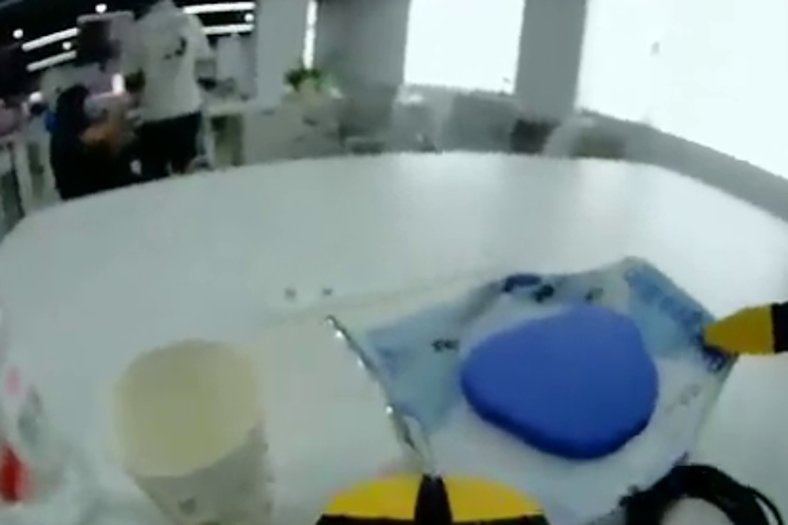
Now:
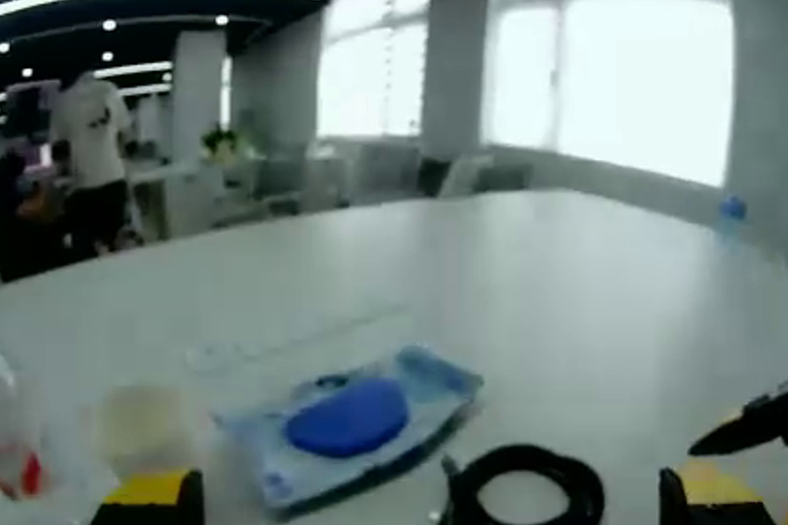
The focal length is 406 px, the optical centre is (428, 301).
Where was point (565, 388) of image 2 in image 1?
[721, 392]
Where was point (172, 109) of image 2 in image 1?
[254, 48]
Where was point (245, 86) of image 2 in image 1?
[330, 29]
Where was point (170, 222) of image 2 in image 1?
[246, 155]
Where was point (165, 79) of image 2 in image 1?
[246, 19]
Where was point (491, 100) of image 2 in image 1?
[588, 65]
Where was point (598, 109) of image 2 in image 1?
[699, 89]
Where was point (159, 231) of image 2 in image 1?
[234, 162]
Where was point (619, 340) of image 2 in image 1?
hidden
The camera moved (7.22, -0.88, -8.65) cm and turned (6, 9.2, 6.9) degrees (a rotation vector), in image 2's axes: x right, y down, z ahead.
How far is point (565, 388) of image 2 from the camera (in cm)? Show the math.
Same point in image 1: (721, 392)
Lens distortion: too large to triangulate
Estimated depth: about 38.2 cm
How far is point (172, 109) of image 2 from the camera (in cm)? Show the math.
Same point in image 1: (254, 48)
Lens distortion: too large to triangulate
Estimated depth: about 390.1 cm
